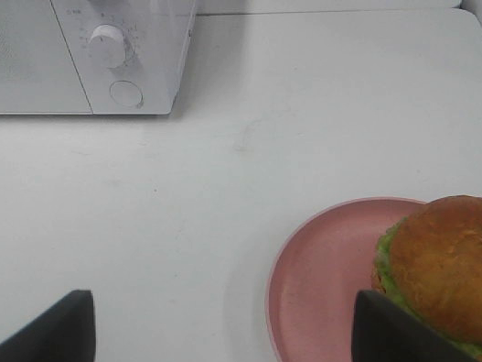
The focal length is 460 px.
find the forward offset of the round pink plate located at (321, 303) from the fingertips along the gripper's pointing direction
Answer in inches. 8 inches
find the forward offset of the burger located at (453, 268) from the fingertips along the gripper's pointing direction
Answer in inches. 5 inches
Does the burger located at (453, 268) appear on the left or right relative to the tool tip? right
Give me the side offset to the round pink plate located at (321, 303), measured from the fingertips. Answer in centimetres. 8 centimetres right
